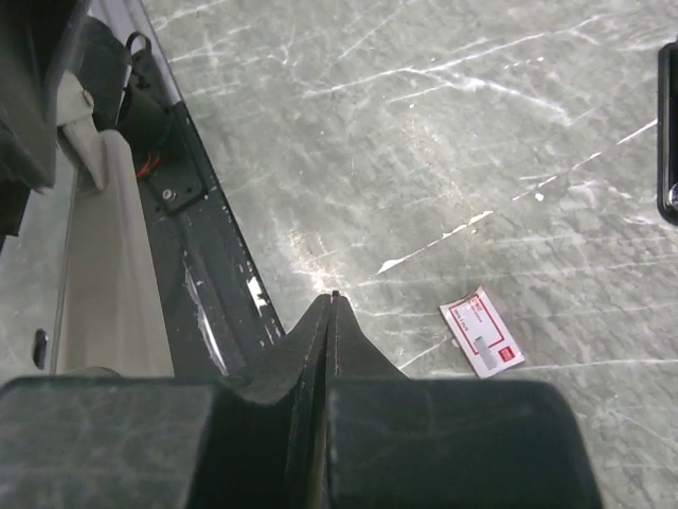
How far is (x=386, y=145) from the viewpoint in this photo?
1.287 ft

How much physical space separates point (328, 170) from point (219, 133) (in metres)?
0.132

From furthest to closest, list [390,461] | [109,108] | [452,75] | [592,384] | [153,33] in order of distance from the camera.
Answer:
[153,33] > [452,75] > [109,108] > [592,384] > [390,461]

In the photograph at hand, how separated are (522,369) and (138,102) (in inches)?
16.74

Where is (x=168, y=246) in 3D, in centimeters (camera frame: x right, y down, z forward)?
(-18.3, -0.6, 42.7)

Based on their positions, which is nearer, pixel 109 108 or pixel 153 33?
pixel 109 108

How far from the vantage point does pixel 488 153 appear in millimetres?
368

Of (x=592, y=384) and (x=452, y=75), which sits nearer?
(x=592, y=384)

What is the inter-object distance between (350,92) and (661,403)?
0.371 m

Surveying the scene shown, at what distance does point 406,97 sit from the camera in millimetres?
396

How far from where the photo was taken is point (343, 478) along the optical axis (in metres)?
0.029

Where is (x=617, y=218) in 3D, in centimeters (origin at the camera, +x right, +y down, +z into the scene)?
(21.9, -2.7, 33.5)

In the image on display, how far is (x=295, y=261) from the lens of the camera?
0.396 m

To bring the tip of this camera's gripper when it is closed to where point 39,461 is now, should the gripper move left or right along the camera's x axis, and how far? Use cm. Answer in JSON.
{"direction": "left", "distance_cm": 1.7}

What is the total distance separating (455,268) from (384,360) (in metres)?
0.283

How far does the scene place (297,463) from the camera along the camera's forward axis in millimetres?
61

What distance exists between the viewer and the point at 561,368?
0.327 meters

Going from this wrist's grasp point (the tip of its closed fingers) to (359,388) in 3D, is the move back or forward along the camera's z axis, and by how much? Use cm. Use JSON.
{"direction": "back", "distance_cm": 11.6}

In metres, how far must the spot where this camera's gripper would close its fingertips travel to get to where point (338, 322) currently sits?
0.036

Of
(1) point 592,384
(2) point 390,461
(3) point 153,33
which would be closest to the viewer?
(2) point 390,461

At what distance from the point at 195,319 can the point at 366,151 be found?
9.13 inches

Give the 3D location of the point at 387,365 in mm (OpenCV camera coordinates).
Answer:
(8, 23, 87)

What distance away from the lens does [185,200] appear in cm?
42.8

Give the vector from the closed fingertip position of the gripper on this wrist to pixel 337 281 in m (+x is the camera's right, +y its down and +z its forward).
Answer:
(-0.003, 0.008, 0.233)

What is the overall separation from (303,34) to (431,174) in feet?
0.681

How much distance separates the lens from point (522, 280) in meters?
0.344
